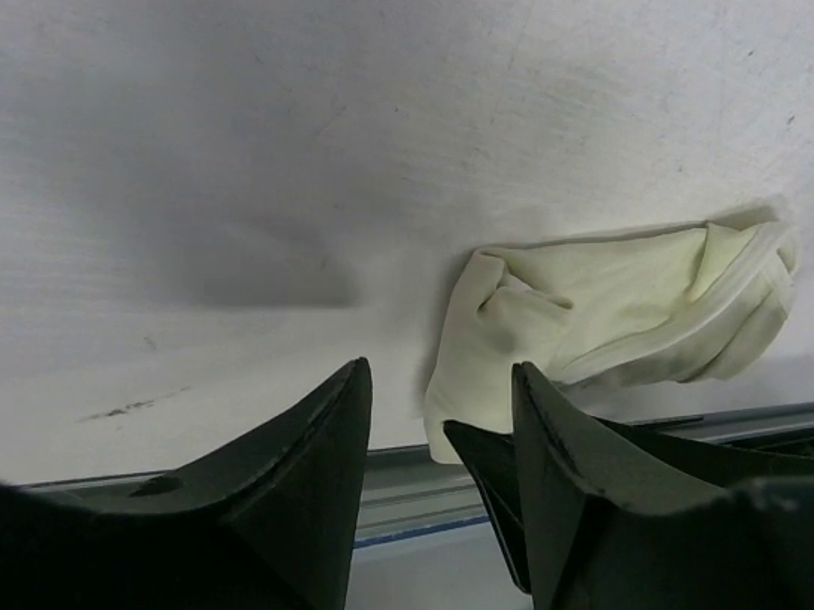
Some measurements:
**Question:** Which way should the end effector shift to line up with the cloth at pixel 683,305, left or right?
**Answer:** right

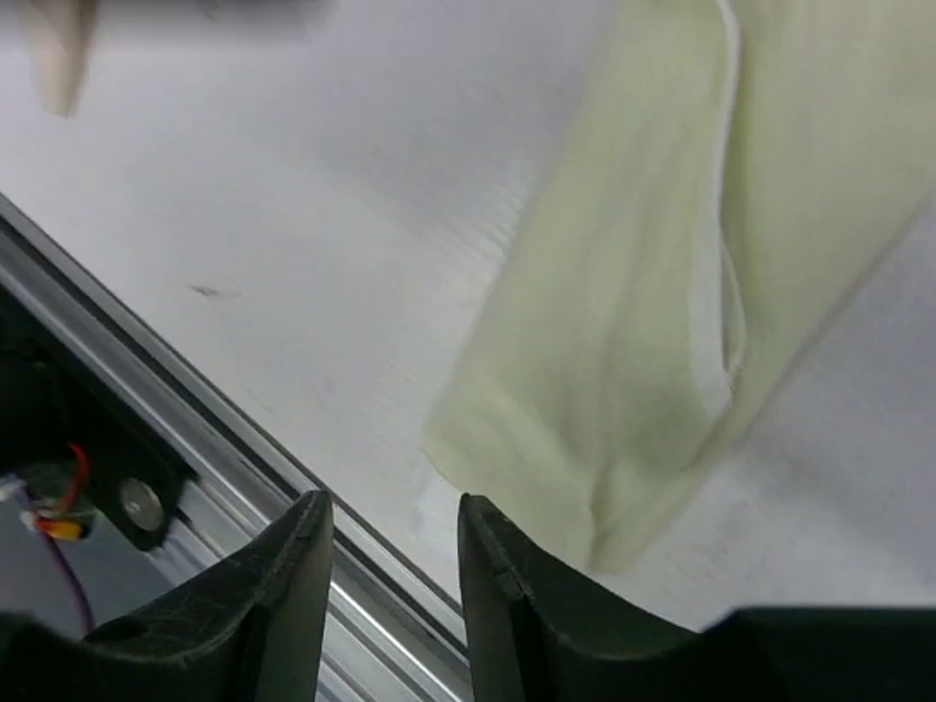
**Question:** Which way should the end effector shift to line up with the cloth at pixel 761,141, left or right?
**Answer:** right

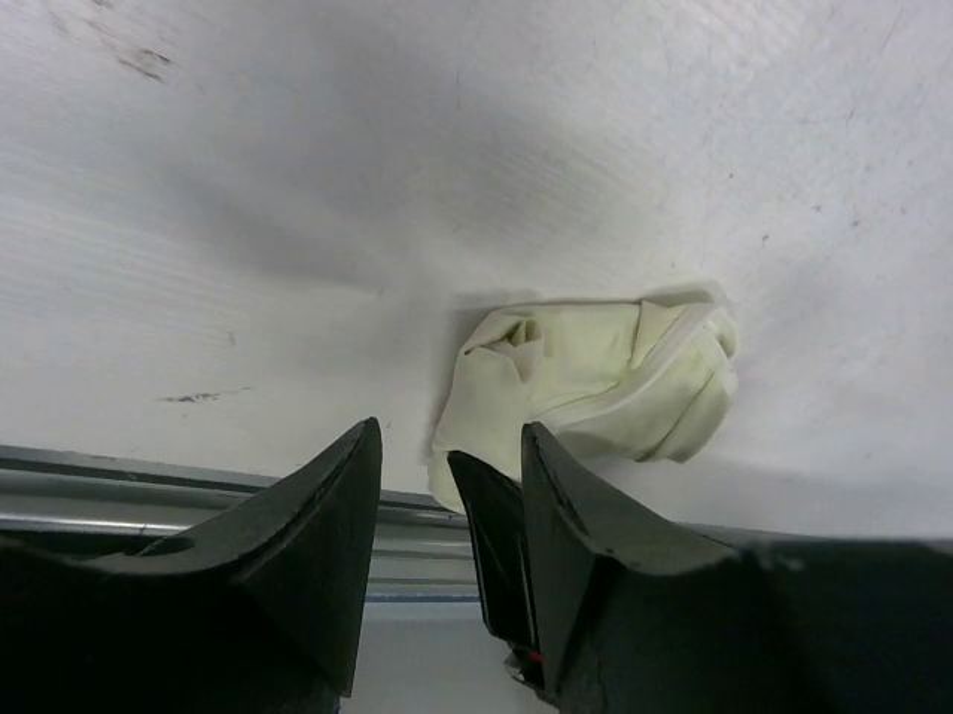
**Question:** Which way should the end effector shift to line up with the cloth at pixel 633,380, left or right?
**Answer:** right

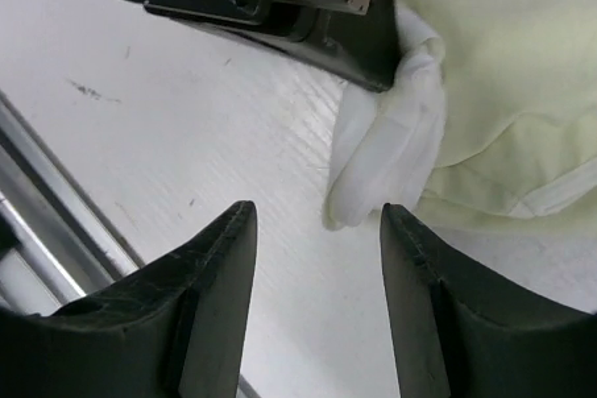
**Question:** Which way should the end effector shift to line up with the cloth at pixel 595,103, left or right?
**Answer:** right

